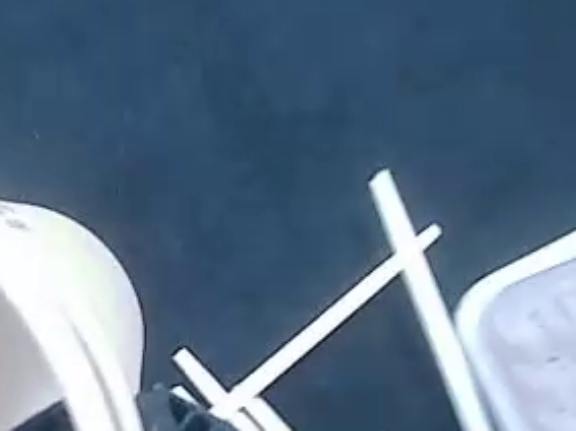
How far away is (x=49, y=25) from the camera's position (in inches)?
12.02

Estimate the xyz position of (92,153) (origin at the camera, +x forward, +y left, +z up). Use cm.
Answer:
(30.0, 6.4, 2.0)

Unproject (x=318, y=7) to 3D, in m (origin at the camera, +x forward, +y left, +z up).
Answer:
(0.318, -0.010, 0.070)

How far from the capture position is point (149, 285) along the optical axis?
0.966ft

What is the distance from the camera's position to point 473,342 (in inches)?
11.94

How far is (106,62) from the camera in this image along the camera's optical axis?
1.003ft

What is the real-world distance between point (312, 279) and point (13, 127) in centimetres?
11.0

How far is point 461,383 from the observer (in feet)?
0.99

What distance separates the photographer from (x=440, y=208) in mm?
312

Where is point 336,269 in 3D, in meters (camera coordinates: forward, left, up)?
(0.303, -0.016, -0.018)

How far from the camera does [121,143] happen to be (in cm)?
30.2

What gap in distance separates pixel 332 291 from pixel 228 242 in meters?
0.04

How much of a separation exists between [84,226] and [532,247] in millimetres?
149

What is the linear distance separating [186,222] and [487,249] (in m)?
0.10

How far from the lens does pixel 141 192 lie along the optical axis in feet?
0.98

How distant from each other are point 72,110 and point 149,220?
4.4cm

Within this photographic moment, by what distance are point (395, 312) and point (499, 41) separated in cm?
10.0

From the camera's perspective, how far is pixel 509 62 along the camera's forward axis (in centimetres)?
32.4
